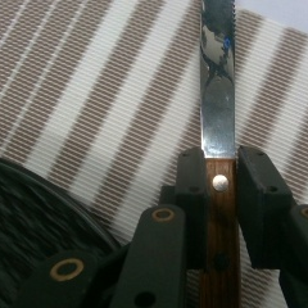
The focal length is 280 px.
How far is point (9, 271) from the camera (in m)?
0.098
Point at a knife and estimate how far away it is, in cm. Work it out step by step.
Pixel: (218, 97)
Edge pixels: (203, 154), (235, 154)
Size in pixels = 235 - 203 = 32 px
Real size: about 1.1 cm
Distance from the camera = focal length * real size / size in pixels = 280 * 1.1 / 32 = 9.6 cm
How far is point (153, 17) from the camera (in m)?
0.130
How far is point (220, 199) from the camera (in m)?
0.092
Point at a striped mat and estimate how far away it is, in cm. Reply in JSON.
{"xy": [82, 97], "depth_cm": 12.4}
